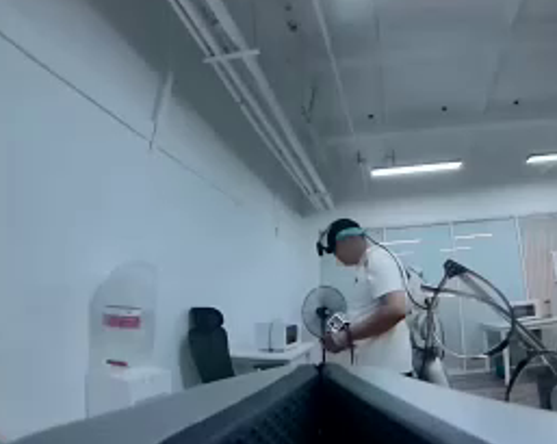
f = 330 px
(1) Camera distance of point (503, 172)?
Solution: approx. 491.2 cm
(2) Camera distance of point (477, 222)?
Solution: approx. 490.5 cm
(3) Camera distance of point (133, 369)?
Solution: approx. 160.5 cm
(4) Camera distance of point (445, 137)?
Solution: approx. 465.4 cm
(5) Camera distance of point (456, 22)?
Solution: approx. 275.0 cm
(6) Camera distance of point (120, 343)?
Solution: approx. 161.3 cm
